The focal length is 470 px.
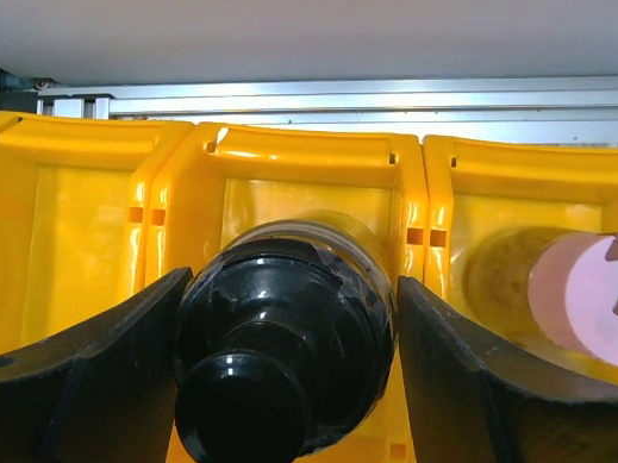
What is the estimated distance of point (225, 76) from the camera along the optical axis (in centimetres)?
32.6

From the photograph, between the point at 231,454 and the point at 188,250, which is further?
the point at 188,250

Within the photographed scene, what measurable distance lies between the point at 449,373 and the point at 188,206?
0.163 metres

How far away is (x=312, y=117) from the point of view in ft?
1.004

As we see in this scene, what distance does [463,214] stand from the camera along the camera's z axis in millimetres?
264

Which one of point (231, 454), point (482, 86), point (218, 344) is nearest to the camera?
point (231, 454)

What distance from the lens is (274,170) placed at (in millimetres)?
251

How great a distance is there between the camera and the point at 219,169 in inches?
10.03

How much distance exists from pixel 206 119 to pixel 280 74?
0.059 m

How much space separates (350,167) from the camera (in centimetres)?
23.4

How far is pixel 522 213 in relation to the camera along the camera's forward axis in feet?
0.857

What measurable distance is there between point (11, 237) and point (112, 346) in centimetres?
23.1

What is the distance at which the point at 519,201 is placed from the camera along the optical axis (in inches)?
10.23

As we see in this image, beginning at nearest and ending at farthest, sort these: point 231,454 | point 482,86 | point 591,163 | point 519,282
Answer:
point 231,454
point 519,282
point 591,163
point 482,86

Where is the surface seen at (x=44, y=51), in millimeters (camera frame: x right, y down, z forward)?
(-169, -115, 296)

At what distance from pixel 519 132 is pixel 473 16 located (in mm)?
87

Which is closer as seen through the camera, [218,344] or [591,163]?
[218,344]

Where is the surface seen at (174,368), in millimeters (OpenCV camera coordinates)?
(-35, 35, 121)

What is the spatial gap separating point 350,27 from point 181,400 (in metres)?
0.218

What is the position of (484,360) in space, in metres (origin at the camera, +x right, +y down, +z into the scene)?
(0.031, 0.022, 0.081)

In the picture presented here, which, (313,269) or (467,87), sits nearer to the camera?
(313,269)

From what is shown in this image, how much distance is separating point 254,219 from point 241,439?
192 mm

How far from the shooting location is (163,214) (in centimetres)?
20.4
